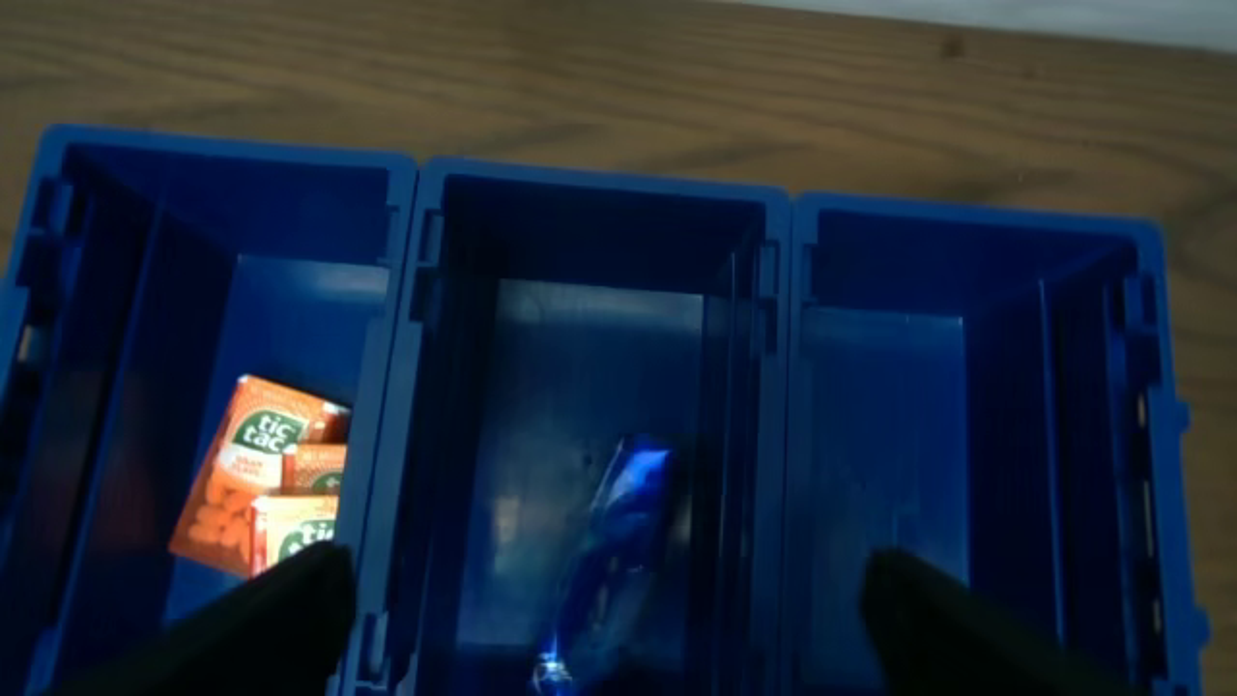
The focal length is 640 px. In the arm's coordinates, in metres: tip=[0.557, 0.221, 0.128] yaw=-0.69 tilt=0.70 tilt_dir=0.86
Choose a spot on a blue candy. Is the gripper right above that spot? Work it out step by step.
Blue candy: at (615, 532)
Where the gripper would land: (609, 515)
Gap right in the picture ≈ 0.003 m
Gap up in the picture ≈ -0.005 m
Picture right, in the arm's axes = (cos(yaw), sin(yaw)) = (cos(-0.69), sin(-0.69)) = (0.771, -0.637)
Picture up, in the arm's axes = (-sin(yaw), cos(yaw)) = (0.637, 0.771)
Move = gap right × picture right + gap up × picture up = 0.003 × (0.771, -0.637) + (-0.005) × (0.637, 0.771) = (-0.001, -0.006) m
Target = tip + move = (0.557, 0.221) + (-0.001, -0.006) = (0.556, 0.215) m
Length of the move = √((-0.001)² + (-0.006)²) = 0.006 m
Lined up (within 0.02 m)? 0.006 < 0.02, so yes
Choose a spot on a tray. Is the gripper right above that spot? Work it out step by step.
Tray: at (416, 215)
Where the gripper would land: (609, 515)
Gap right in the picture ≈ -0.053 m
Gap up in the picture ≈ 0.077 m
Picture right, in the arm's axes = (cos(yaw), sin(yaw)) = (cos(-0.69), sin(-0.69)) = (0.771, -0.637)
Picture up, in the arm's axes = (-sin(yaw), cos(yaw)) = (0.637, 0.771)
Move = gap right × picture right + gap up × picture up = -0.053 × (0.771, -0.637) + 0.077 × (0.637, 0.771) = (0.008, 0.093) m
Target = tip + move = (0.557, 0.221) + (0.008, 0.093) = (0.565, 0.314) m
Length of the move = √(0.008² + 0.093²) = 0.093 m
Lined up (within 0.02 m)? 0.093 ≥ 0.02, so no
